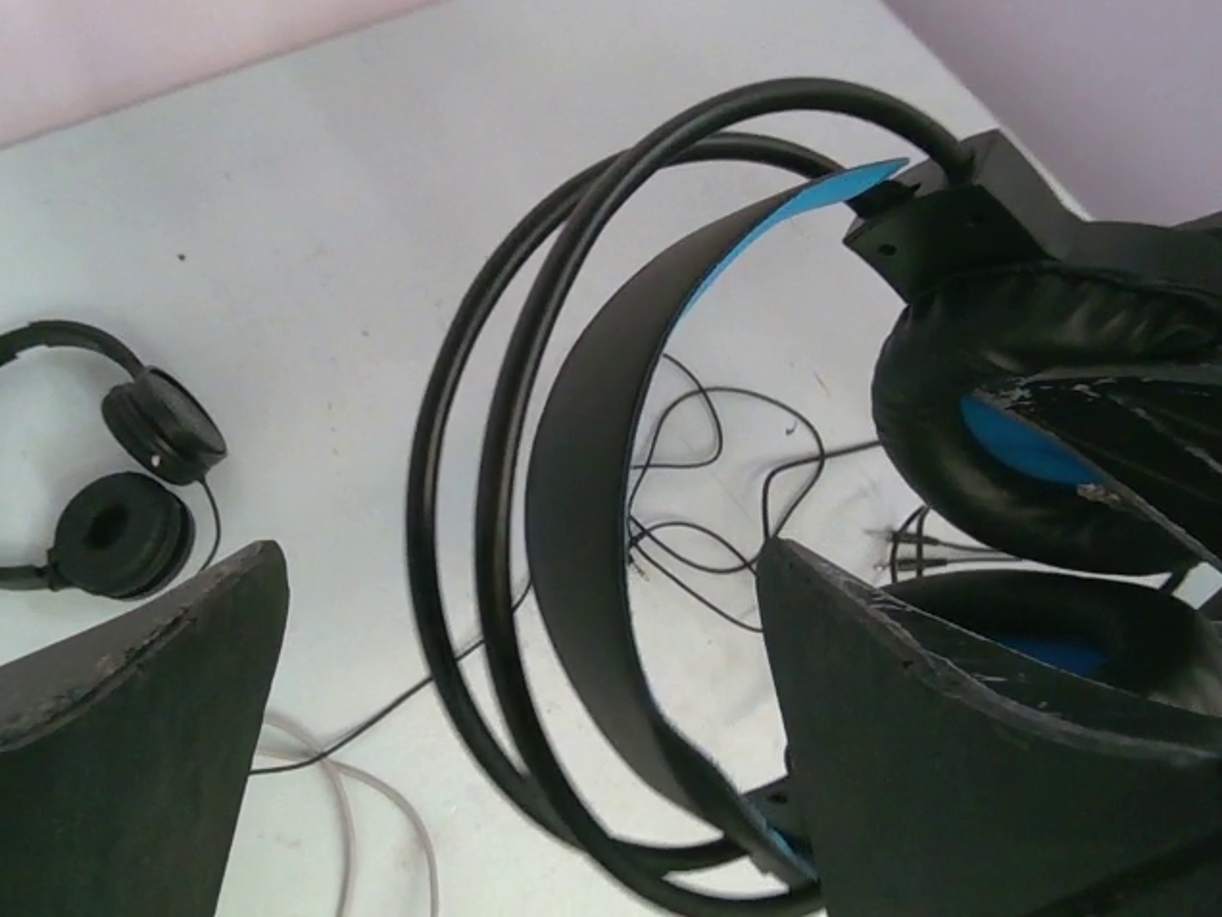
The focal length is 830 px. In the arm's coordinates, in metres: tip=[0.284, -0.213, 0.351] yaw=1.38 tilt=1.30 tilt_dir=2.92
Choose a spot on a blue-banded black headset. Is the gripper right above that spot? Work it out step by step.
Blue-banded black headset: at (125, 531)
Spot straight below the gripper: (453, 734)
Error right in the image ≈ -0.178 m
Error up in the image ≈ 0.096 m
Image right, in the arm's axes = (cos(yaw), sin(yaw)) = (cos(1.38), sin(1.38)) = (0.190, 0.982)
Image up, in the arm's axes = (-sin(yaw), cos(yaw)) = (-0.982, 0.190)
Move = error right * image right + error up * image up = -0.178 * (0.190, 0.982) + 0.096 * (-0.982, 0.190) = (-0.128, -0.157) m
Goal = tip + move = (0.284, -0.213) + (-0.128, -0.157) = (0.156, -0.370) m
Distance to move = sqrt((-0.128)^2 + (-0.157)^2) = 0.203 m
Lined up (within 0.02 m)? 0.203 >= 0.02, so no
